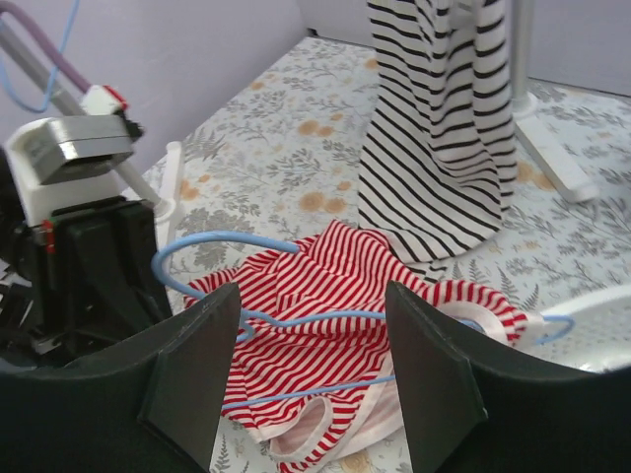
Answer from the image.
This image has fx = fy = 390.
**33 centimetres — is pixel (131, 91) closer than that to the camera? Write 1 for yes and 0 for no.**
0

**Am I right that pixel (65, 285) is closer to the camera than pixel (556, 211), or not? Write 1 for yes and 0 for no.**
1

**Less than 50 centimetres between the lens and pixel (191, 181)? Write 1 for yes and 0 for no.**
0

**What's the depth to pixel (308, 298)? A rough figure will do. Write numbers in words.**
Forty-four centimetres

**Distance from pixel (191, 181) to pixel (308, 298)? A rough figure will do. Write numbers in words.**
Forty centimetres

